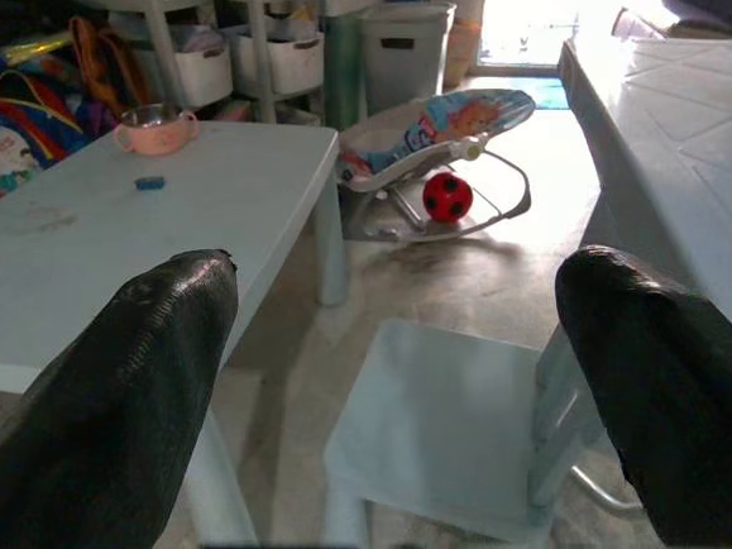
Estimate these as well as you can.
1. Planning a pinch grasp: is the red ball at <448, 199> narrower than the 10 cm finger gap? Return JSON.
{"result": false}
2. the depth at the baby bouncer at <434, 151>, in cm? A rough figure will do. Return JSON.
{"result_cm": 134}
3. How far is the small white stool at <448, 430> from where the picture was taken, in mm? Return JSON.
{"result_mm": 642}
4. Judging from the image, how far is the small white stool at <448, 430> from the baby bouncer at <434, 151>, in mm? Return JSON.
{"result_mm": 851}
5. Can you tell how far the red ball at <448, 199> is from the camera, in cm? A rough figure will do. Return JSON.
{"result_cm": 143}
